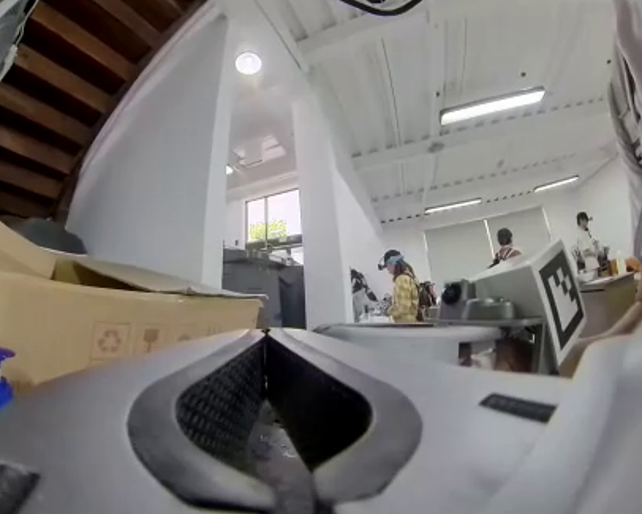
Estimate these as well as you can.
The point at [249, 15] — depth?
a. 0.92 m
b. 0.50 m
a
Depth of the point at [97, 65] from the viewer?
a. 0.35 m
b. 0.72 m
b
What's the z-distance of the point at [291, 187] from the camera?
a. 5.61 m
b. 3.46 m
b
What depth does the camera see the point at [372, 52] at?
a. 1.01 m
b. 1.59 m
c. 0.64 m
b
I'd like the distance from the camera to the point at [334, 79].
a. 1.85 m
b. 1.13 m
a
